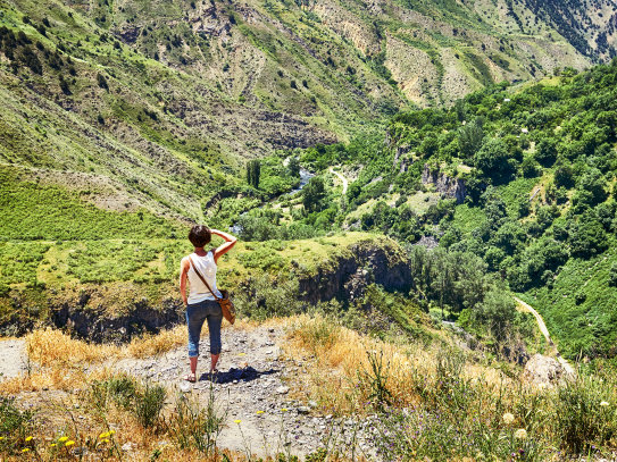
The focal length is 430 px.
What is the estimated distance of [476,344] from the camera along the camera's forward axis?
5607 centimetres

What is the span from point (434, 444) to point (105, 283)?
3558 cm

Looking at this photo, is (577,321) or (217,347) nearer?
(217,347)

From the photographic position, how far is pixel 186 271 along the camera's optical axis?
344 inches

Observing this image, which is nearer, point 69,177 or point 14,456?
point 14,456

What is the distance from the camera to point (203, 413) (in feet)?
21.4

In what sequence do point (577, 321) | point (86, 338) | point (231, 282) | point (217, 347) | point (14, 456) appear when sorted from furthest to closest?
point (577, 321)
point (231, 282)
point (86, 338)
point (217, 347)
point (14, 456)

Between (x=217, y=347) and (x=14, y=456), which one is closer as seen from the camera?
(x=14, y=456)

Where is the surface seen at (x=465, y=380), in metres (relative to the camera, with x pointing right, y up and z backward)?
(2.79, -2.67, -7.71)

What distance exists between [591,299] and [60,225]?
79712 millimetres

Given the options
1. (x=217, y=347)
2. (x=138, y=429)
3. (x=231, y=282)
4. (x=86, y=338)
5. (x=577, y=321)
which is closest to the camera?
(x=138, y=429)

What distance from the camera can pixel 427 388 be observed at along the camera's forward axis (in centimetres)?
726

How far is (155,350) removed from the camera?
11.2 m

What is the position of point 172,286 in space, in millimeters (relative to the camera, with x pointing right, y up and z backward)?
(-11789, -4824, -37671)

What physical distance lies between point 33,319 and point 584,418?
35381 mm

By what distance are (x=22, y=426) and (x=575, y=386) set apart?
7.99 meters

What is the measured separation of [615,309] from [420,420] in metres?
70.6

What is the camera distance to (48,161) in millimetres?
77810

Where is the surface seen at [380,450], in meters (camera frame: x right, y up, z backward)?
(0.99, -3.03, -5.99)

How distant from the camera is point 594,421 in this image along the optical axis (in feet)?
19.5

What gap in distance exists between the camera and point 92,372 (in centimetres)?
894

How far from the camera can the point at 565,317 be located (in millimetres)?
69663

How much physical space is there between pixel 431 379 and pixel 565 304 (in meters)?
78.0
